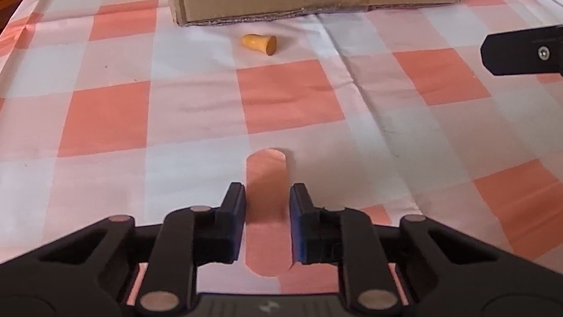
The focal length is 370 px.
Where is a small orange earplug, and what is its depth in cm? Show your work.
Position in the image: (257, 42)
Opposite edges: (242, 43), (276, 45)
Size in the image = √((276 - 242)² + (45 - 43)²) = 34 px
Real size ≈ 2.3 cm
Depth = focal length · real size / size in the image = 370 · 2.3 / 34 = 25.0 cm
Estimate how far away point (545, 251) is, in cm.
13.5
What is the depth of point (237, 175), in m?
0.180
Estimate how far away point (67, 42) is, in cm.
26.0
